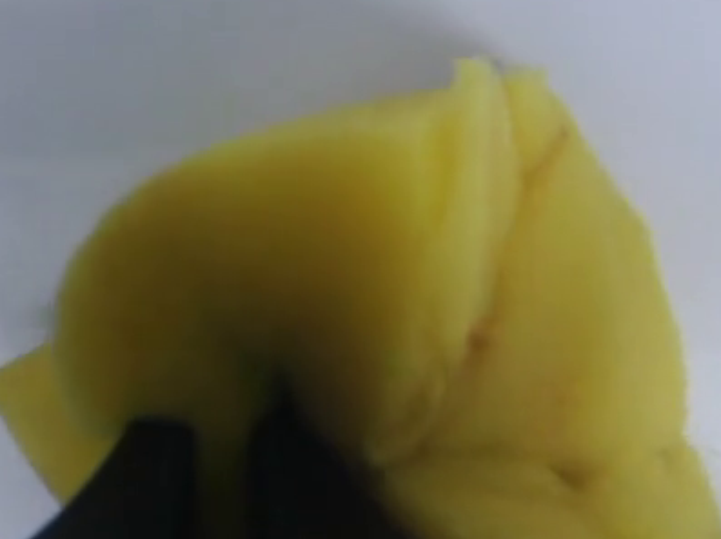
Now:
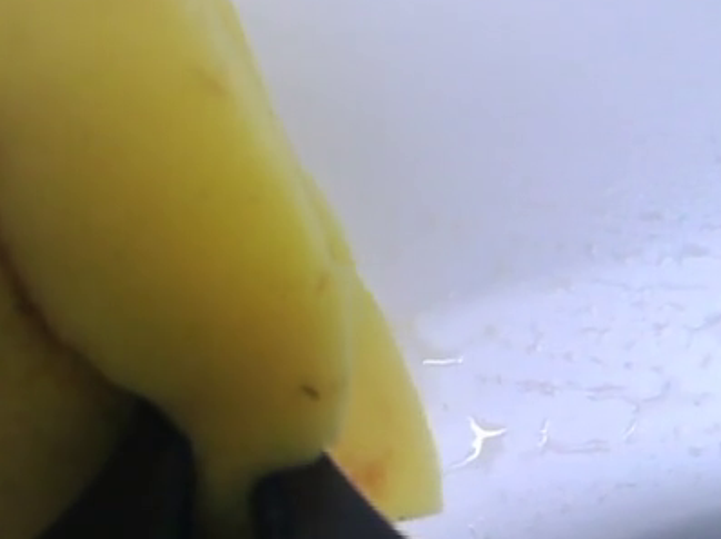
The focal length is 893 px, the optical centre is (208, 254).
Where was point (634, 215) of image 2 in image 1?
out of view
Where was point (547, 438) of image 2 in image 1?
out of view
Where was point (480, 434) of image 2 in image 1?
out of view
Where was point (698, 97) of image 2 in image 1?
out of view
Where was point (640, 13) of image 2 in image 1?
out of view
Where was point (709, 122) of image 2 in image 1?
out of view
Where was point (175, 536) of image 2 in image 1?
on the gripper
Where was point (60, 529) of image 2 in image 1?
on the gripper
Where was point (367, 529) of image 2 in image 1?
on the gripper
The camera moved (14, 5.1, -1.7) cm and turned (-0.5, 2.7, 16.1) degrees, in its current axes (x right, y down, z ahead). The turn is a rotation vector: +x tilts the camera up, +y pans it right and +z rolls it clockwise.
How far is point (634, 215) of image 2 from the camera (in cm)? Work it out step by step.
In image 1: out of view, so can't triangulate
Estimated depth: about 14.2 cm
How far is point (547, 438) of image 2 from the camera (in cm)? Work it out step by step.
In image 1: out of view, so can't triangulate
Estimated depth: about 15.2 cm
